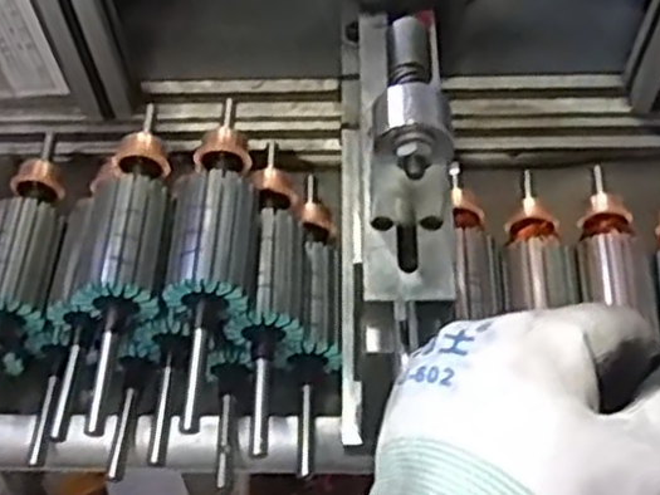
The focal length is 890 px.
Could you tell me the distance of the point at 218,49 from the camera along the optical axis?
785 mm

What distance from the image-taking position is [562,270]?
631 mm

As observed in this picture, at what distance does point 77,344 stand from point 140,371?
49 mm

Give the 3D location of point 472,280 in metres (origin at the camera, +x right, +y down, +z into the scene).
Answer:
(0.099, 0.023, 0.622)

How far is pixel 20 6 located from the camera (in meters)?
0.642

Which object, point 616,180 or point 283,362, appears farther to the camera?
point 616,180

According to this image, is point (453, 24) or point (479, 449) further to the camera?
point (453, 24)

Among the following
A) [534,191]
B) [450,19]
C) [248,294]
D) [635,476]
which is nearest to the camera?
[635,476]

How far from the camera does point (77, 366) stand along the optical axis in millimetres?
577

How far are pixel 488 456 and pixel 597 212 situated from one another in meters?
0.448

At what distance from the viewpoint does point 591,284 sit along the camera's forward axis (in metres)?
0.628

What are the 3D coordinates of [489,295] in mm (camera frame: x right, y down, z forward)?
(110, 33, 619)

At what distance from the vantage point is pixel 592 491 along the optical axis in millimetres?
254

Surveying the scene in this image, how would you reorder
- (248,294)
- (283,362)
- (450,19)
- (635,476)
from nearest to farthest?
(635,476), (248,294), (283,362), (450,19)

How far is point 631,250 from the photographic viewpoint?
63.5cm

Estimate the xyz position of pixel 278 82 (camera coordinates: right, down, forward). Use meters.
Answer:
(-0.043, -0.136, 0.732)

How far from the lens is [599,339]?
0.274m

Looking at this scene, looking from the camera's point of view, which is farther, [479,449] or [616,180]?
[616,180]

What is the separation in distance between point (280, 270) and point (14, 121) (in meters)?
0.311

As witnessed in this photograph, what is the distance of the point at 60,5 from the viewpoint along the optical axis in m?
0.619

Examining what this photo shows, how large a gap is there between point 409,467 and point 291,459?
32.1cm

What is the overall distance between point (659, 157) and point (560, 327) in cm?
48.7

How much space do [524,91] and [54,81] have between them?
382mm
